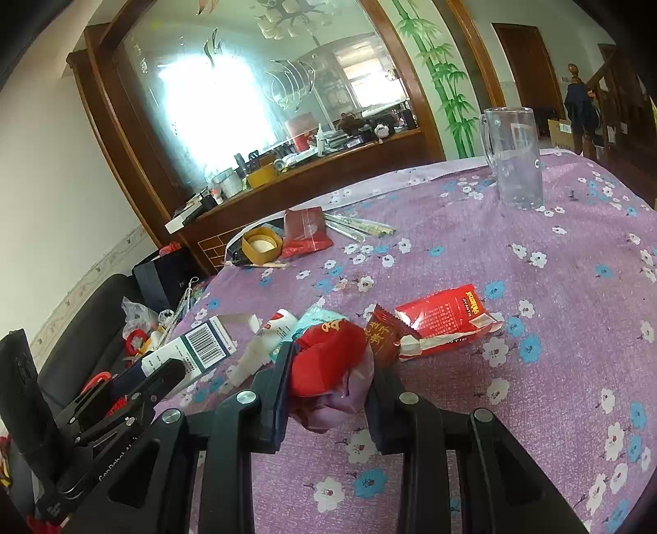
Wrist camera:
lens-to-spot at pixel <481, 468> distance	4 centimetres
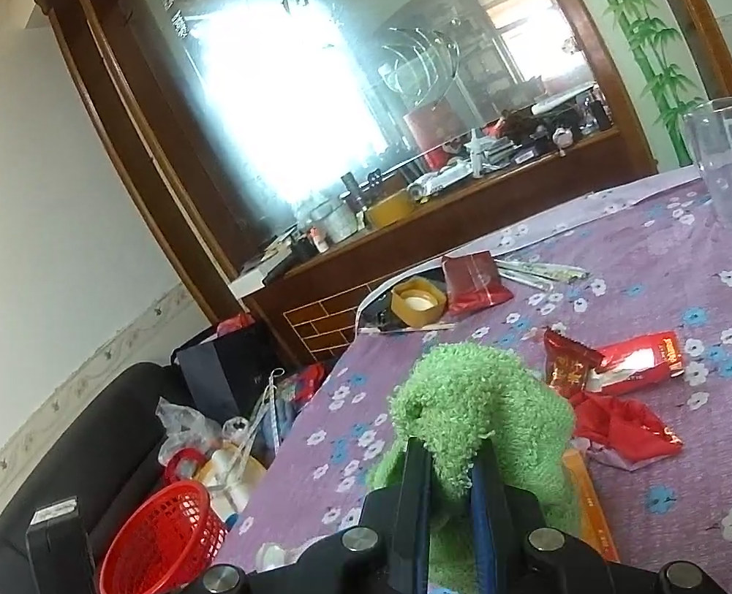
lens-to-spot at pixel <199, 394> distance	134 centimetres
